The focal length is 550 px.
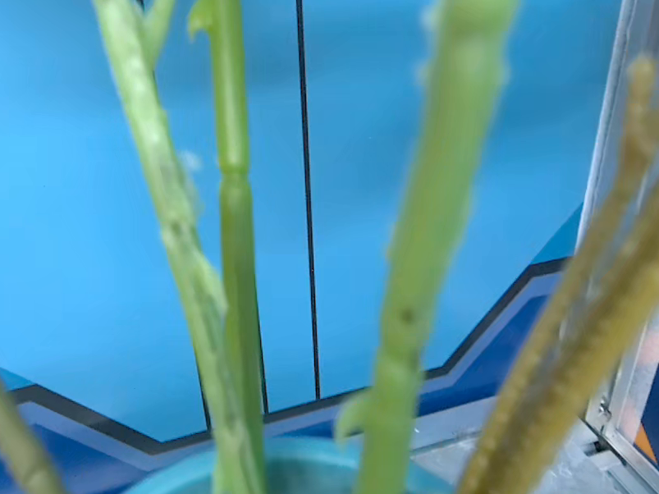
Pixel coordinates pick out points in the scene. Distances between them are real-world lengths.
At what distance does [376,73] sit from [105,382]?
8.61 inches

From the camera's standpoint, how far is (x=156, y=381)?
0.319 metres

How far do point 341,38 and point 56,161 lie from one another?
0.147 m

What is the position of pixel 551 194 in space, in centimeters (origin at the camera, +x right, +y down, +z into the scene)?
(13.1, -3.1, 35.9)

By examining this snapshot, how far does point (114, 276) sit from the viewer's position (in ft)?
0.920

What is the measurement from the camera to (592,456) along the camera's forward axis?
0.371 metres

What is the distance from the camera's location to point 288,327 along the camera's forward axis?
0.334 m

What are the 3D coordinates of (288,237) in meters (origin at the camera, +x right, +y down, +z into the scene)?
(-0.025, -0.006, 0.306)

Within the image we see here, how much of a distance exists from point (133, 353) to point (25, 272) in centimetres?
7.5

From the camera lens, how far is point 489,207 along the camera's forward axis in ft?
1.134

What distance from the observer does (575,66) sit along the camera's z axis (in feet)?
1.055

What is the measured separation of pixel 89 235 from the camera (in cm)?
26.5

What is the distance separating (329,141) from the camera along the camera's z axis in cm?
28.9

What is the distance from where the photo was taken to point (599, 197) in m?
0.367

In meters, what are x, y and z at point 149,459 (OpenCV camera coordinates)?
(-0.116, 0.126, 0.344)

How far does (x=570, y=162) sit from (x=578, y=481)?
17.2 cm
